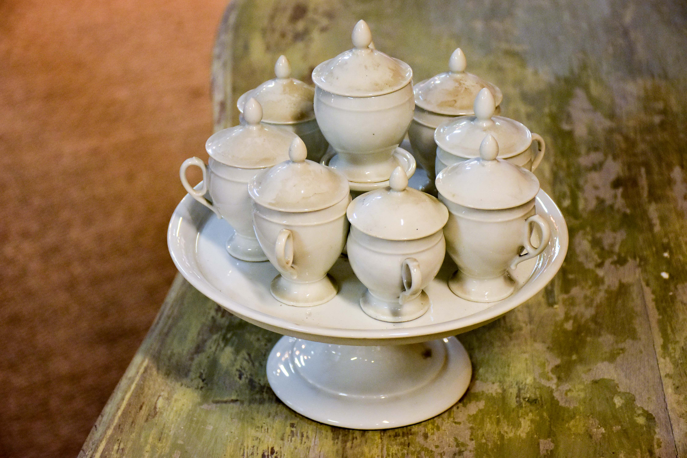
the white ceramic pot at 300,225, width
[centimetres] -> 6.0 centimetres wide.
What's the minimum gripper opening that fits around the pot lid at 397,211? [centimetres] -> Around 6.4 centimetres, I'd say.
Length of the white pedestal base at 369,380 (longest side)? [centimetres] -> I'd say 15.1 centimetres.
